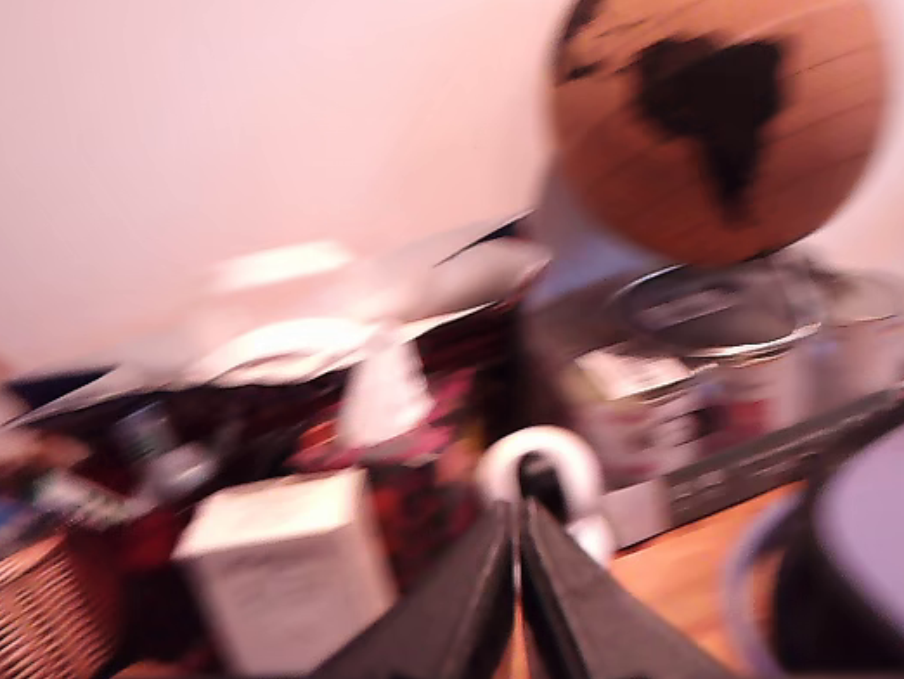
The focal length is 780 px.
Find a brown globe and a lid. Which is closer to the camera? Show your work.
Brown globe: pixel (721, 64), depth ≈ 47.6 cm
Lid: pixel (747, 309), depth ≈ 66.9 cm
Compare the depths: 47.6 < 66.9
Answer: brown globe
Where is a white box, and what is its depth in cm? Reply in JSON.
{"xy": [281, 555], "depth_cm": 40.1}
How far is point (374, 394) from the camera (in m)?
0.476
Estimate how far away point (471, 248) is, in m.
0.560
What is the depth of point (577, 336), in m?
0.680
